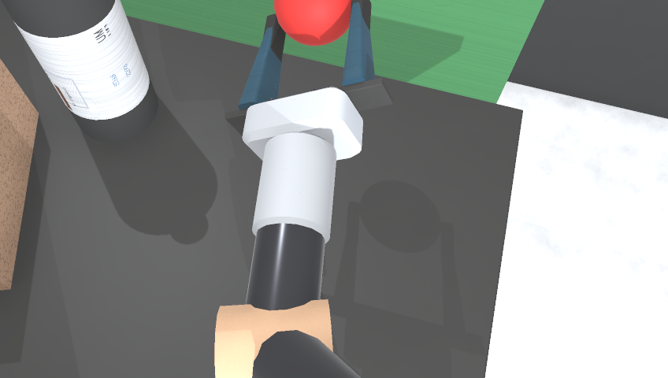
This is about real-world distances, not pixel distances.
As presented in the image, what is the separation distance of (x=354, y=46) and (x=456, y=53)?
1.724ft

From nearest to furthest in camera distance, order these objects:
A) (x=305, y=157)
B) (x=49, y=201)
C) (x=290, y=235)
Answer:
(x=290, y=235) < (x=305, y=157) < (x=49, y=201)

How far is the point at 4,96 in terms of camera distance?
21.36 inches

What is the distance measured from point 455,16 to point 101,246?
1.857 feet

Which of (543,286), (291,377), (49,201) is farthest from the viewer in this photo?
(543,286)

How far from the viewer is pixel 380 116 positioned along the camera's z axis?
63.1 centimetres

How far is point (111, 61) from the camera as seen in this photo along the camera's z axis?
513mm

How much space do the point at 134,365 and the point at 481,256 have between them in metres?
0.335

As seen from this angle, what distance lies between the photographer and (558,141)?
53.71 inches

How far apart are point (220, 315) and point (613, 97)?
135.1cm

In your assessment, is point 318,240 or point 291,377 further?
point 318,240

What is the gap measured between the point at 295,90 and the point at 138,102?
0.171 metres

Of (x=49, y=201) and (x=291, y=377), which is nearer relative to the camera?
(x=291, y=377)

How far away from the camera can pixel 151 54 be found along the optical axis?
2.174ft

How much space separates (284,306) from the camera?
1.010 feet

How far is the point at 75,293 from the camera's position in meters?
0.523

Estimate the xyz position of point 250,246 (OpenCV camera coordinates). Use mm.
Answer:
(-81, 55, 551)

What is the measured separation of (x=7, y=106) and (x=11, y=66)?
128mm

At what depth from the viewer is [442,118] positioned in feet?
2.076

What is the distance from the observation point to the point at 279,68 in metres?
0.442

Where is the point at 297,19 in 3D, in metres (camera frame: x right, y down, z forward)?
(-0.027, -0.125, 0.419)

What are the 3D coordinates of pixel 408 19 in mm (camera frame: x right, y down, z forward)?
(110, -251, 840)
